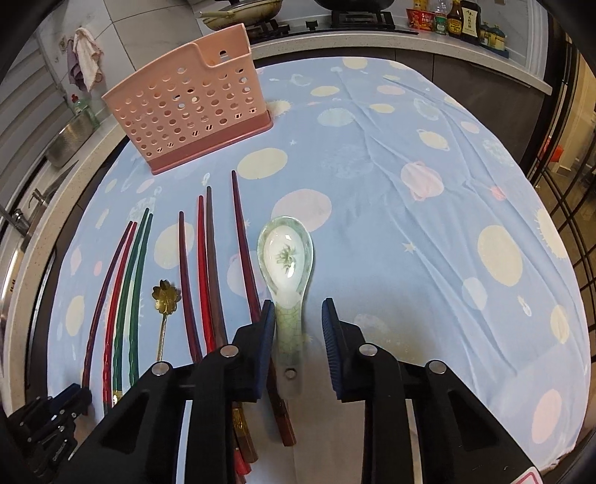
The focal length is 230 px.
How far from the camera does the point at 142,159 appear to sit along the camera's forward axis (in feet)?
0.99

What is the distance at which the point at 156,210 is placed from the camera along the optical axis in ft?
0.73

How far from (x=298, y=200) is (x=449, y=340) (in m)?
0.15

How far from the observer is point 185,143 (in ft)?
0.80

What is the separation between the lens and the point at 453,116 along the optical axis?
0.23 meters

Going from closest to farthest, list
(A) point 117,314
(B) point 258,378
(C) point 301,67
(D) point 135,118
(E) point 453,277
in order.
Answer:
(B) point 258,378
(E) point 453,277
(A) point 117,314
(D) point 135,118
(C) point 301,67

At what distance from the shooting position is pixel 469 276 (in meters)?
0.13

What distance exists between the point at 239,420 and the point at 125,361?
118 millimetres

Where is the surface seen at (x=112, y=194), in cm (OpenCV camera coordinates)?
(-29.9, -8.9, 27.3)

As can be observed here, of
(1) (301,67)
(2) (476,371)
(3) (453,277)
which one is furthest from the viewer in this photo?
(1) (301,67)

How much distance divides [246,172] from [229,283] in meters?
0.12

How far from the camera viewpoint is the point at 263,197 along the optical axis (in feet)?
0.65

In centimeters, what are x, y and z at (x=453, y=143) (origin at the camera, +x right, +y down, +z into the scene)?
(17.5, -12.0, 19.8)

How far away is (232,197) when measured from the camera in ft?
0.67

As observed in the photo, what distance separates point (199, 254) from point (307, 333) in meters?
0.11

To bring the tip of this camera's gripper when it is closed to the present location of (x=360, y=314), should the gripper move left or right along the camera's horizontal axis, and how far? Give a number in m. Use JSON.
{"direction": "right", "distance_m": 0.036}

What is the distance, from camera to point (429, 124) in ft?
0.72

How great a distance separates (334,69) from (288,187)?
0.34 meters

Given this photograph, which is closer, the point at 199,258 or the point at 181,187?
the point at 199,258

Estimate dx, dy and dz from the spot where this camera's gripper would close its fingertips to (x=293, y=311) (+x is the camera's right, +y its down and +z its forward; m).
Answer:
(-0.005, 0.001, 0.011)

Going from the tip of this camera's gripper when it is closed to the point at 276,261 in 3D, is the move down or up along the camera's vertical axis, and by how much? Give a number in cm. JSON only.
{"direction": "up", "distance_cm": 2.9}

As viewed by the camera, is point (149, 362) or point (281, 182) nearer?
point (149, 362)

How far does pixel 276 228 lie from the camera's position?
16.1 cm

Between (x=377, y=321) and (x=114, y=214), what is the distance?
1.106 ft

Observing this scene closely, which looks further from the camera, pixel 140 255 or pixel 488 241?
pixel 140 255

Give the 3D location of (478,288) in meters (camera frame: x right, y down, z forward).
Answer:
(0.124, 0.027, 0.123)

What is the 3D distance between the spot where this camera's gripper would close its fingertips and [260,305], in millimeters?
33
